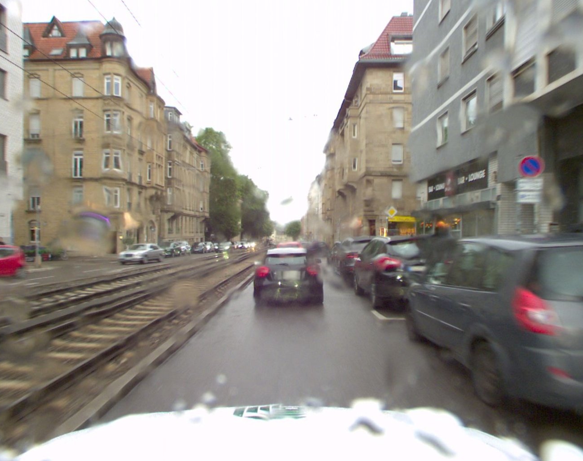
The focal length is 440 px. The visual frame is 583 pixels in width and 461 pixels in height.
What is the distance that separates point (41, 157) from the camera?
3975 cm

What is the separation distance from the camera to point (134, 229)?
45747mm

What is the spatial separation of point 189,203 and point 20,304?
5922 centimetres

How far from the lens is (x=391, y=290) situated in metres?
9.36

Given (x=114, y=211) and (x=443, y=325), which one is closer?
(x=443, y=325)

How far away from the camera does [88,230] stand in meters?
39.8

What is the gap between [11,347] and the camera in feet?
20.0

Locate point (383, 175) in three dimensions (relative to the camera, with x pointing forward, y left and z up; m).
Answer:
(39.88, -8.06, 4.83)

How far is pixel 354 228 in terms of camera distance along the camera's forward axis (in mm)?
47916

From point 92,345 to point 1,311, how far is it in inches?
181

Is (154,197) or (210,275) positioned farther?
(154,197)

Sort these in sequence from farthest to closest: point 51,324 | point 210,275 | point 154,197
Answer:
point 154,197 → point 210,275 → point 51,324

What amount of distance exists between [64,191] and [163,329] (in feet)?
123

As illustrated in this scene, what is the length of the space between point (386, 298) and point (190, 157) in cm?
6422

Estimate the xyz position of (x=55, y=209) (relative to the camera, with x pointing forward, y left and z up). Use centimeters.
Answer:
(3980, 2244, 197)

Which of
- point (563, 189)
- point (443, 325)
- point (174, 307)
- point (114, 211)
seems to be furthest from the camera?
point (114, 211)

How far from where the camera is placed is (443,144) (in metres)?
19.7

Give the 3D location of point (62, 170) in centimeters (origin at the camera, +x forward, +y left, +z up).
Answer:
(3951, 2156, 551)

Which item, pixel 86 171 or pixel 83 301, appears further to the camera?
pixel 86 171

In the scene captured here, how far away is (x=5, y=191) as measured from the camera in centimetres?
2361

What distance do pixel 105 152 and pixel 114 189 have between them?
3.54 meters

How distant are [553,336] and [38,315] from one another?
940 centimetres

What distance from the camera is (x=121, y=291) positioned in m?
13.6
